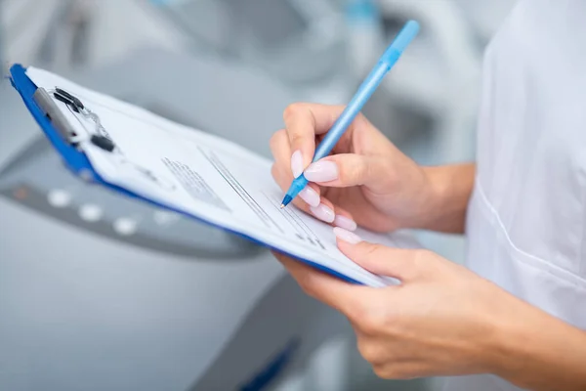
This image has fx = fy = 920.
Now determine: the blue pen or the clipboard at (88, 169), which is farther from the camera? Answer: The farther one is the blue pen.
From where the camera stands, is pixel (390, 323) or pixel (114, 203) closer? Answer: Pixel (390, 323) sits closer.
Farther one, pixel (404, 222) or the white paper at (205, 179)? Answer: That would be pixel (404, 222).
